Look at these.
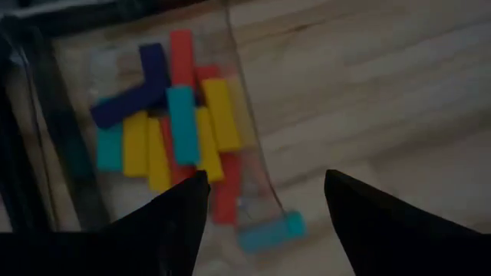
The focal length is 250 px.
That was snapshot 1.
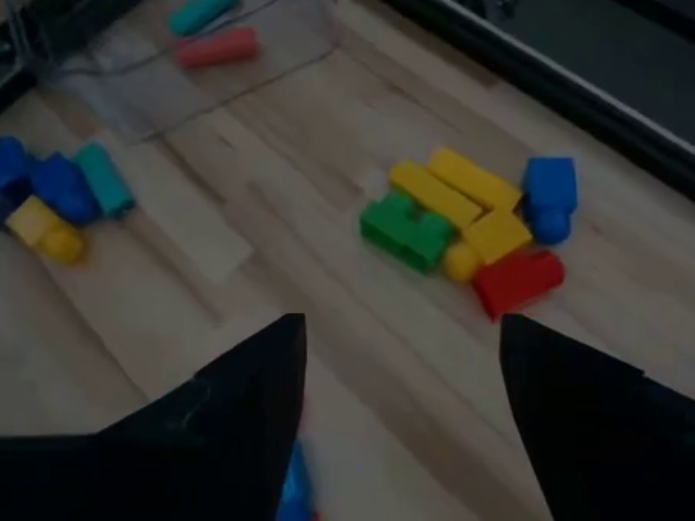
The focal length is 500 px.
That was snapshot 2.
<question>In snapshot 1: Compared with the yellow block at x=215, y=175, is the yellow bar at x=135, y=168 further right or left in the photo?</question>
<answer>Left</answer>
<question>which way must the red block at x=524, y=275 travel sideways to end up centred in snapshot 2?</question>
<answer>Left</answer>
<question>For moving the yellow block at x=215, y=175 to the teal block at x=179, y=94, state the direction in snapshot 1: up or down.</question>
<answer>Up</answer>
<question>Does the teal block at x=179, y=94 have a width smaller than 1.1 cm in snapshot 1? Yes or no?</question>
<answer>No</answer>
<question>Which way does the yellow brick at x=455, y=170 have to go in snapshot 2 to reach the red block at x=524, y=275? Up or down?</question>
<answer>Down</answer>
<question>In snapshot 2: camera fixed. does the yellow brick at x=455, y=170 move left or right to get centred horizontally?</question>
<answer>Left</answer>
